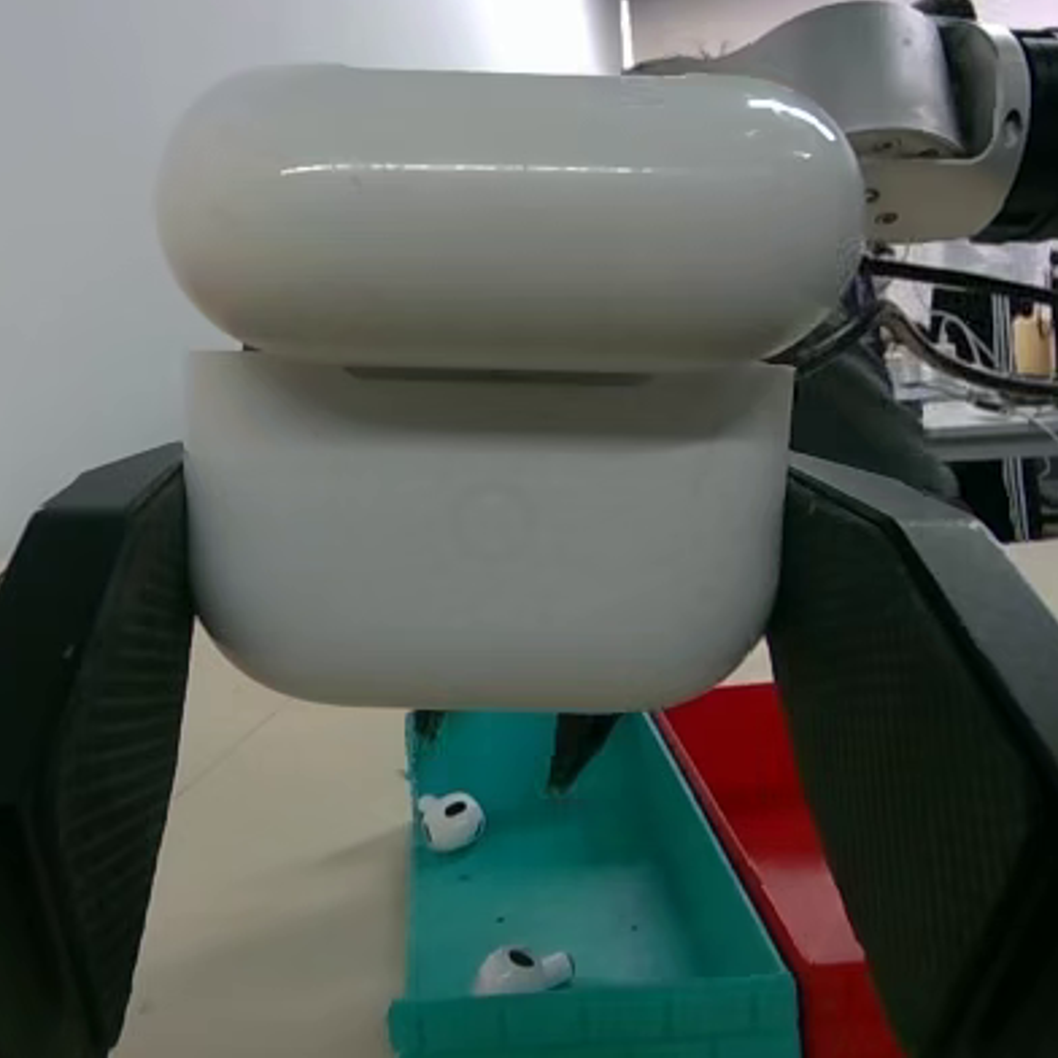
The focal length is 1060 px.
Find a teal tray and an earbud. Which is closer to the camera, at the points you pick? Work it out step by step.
Teal tray: pixel (611, 875), depth: about 31.6 cm
Earbud: pixel (508, 970), depth: about 25.5 cm
Comparison: 25.5 < 31.6
Answer: earbud
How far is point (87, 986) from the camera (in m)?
0.067
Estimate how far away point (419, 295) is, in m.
0.074
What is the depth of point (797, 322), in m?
0.076
